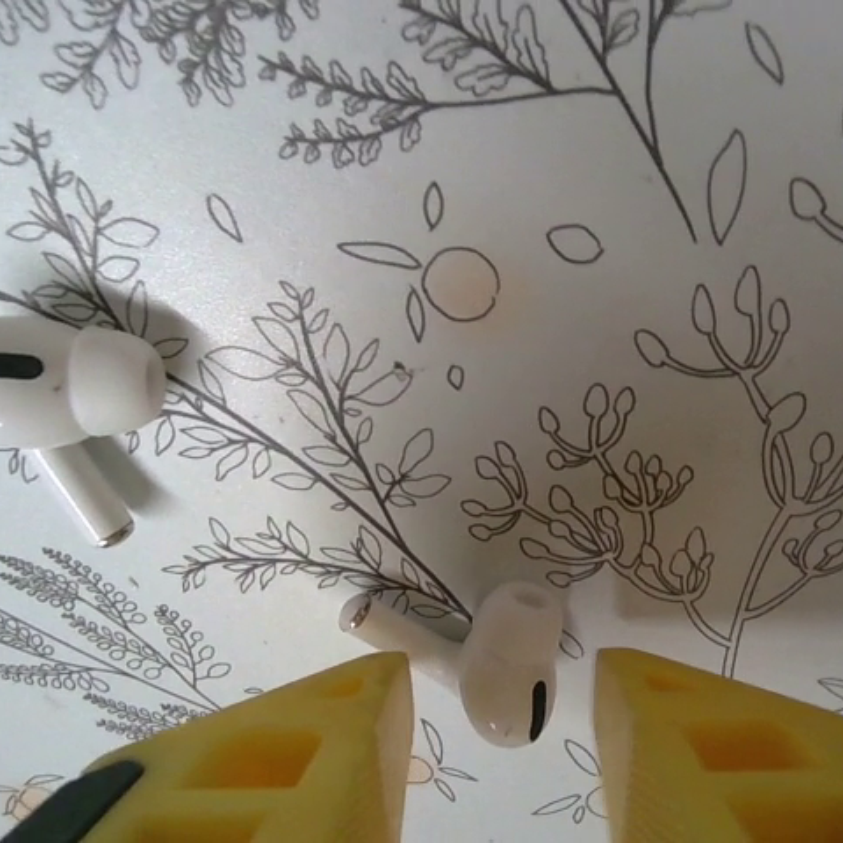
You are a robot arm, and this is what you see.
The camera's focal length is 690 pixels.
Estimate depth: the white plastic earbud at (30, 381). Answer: 2.9 in
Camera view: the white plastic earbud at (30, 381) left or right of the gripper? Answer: left
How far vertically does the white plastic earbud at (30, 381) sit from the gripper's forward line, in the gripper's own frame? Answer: up: 1.7 in
